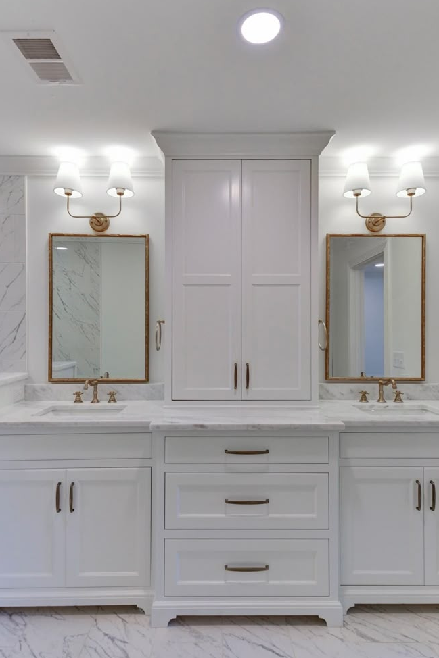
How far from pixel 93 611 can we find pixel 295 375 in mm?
1521

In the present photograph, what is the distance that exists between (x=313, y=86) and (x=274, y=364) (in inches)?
52.3

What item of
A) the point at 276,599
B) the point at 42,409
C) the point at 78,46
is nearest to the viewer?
the point at 78,46

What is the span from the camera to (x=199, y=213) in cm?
231

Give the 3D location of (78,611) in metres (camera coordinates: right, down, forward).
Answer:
(-0.67, 1.35, 2.01)

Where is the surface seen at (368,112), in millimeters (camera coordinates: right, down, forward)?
(711, -1032, 2041)

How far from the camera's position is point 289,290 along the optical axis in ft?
7.61

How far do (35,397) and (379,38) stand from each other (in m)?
2.47

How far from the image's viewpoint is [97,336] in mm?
2581

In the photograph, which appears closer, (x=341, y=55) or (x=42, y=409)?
(x=341, y=55)

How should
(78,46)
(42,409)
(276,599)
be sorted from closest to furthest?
(78,46), (276,599), (42,409)

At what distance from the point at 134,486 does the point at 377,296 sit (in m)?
1.76

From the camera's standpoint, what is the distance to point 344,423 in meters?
1.98

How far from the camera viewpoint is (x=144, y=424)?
78.7 inches

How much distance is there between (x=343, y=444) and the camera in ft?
6.66

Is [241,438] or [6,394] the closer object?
[241,438]

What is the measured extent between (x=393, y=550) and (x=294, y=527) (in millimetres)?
502

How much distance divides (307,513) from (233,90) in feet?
6.30

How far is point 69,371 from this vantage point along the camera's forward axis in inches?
102

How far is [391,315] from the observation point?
2.62m

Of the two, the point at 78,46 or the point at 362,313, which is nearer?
the point at 78,46

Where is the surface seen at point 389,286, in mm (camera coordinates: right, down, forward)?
(1038, -258, 2618)

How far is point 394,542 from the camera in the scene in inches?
79.2
